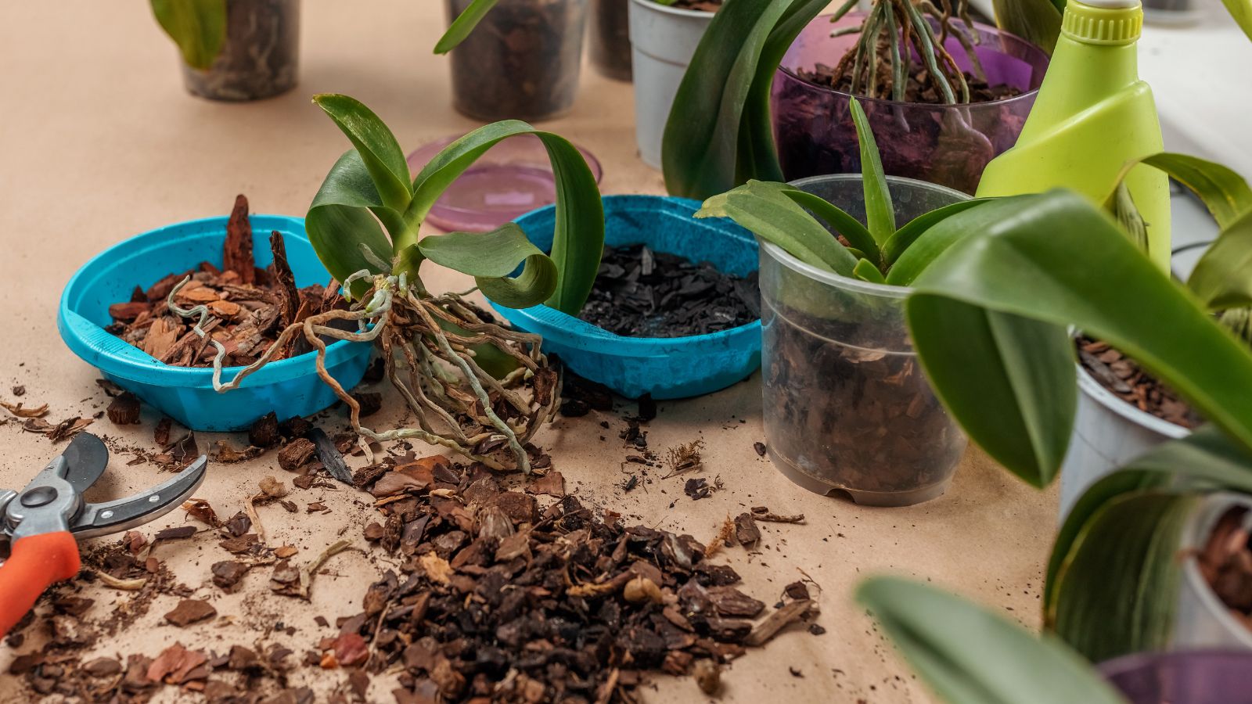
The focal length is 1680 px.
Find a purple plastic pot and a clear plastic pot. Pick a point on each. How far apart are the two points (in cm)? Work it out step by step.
Purple plastic pot: pixel (901, 124), depth ≈ 98.9 cm
Clear plastic pot: pixel (850, 372), depth ≈ 86.5 cm
Offset in the image plane ≈ 15.2 cm
Depth offset = 98.9 - 86.5 = 12.4 cm
Total distance = sqrt(offset in the image plane^2 + depth offset^2) = sqrt(15.2^2 + 12.4^2) = 19.6 cm
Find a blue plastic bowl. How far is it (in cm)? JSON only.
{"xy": [185, 381], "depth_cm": 90.1}
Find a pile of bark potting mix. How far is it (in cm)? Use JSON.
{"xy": [227, 303], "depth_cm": 99.6}
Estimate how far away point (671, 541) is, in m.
0.862
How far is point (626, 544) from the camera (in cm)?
85.6
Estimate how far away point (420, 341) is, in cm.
92.0
